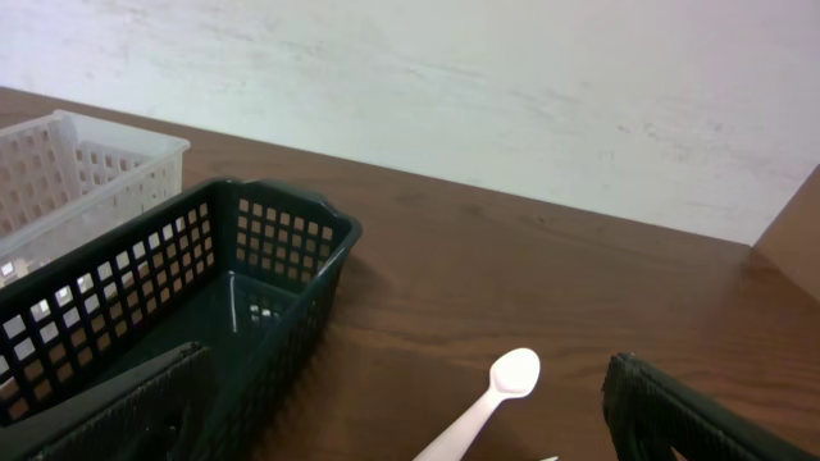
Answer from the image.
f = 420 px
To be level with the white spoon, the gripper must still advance 18 cm.
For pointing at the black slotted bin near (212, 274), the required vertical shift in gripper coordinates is down.
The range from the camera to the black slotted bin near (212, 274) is 34 cm.
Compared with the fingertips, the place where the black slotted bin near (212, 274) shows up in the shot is higher.
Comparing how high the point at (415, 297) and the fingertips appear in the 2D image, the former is higher.
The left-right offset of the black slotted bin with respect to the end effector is 16 cm to the left.
